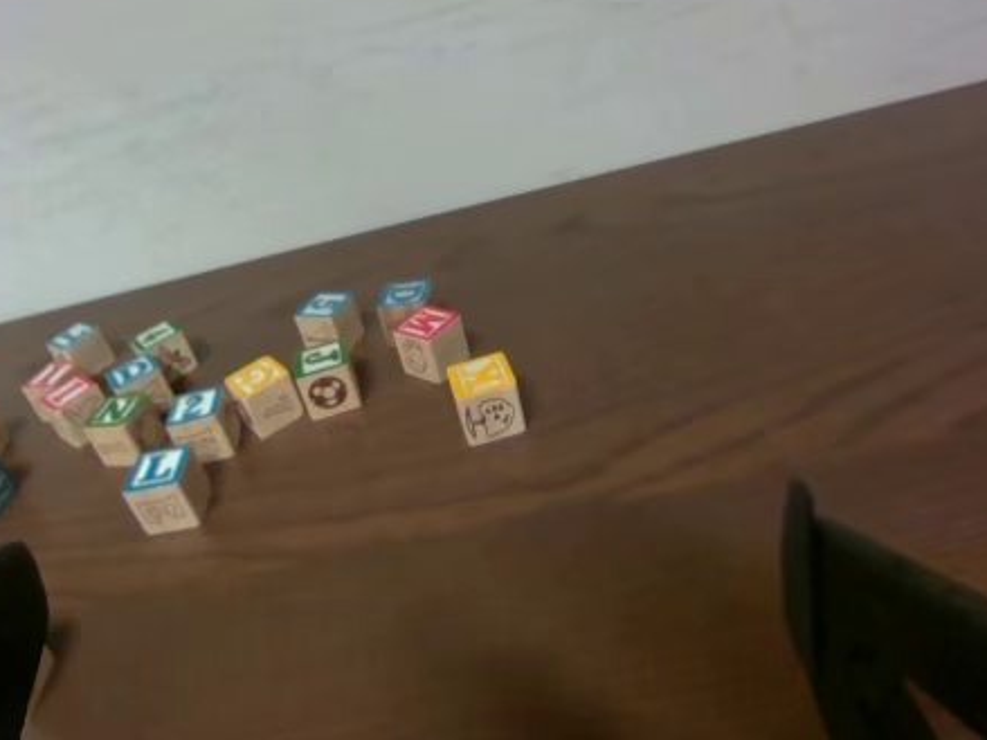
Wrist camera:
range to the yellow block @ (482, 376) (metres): 0.36
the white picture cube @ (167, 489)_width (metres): 0.04
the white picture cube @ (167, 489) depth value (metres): 0.35
